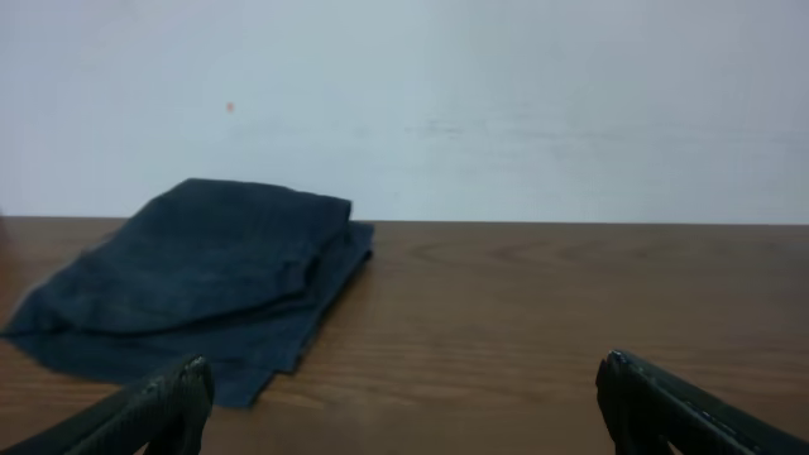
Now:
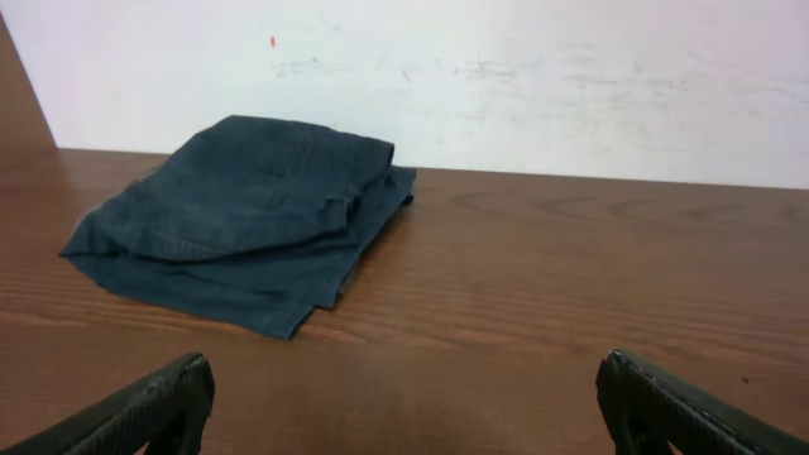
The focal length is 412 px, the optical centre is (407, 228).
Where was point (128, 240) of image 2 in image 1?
[76, 315]
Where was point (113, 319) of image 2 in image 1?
[56, 401]
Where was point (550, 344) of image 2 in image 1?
[508, 393]
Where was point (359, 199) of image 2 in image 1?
[318, 258]
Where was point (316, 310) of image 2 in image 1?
[276, 375]
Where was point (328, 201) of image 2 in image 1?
[285, 263]
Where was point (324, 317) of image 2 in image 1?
[284, 382]
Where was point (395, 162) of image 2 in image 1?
[353, 218]
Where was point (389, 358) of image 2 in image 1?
[351, 420]
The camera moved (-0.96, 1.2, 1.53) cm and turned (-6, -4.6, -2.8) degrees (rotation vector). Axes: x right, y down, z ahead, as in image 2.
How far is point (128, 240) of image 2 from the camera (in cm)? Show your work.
Same point in image 1: (76, 315)
Lens distortion: small
Without the rotation = (76, 315) rotated by (6, 4.6, 2.8) degrees = (129, 253)
Shift in y = 253 − 240 = 13 px
Pixels from centre = 253 − 228 = 25 px
Depth = (focal length × move down − pixels from centre × move ahead) ÷ shift = (412 × 1.2 − 25 × 1.53) ÷ 13 = (494.4 − 38.25) ÷ 13 = 456.15 ÷ 13 = 35.1 cm
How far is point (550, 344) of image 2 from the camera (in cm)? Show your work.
Same point in image 1: (508, 393)
Lens distortion: small
Without the rotation = (508, 393) rotated by (6, 4.6, 2.8) degrees = (532, 353)
Shift in x = 532 − 550 = -18 px
Pixels from centre = 532 − 407 = 125 px
Depth = (focal length × move right − pixels from centre × move ahead) ÷ shift = (412 × (-0.96) − 125 × 1.53) ÷ (-18) = (-395.52 − 191.25) ÷ (-18) = -586.77 ÷ (-18) = 32.6 cm
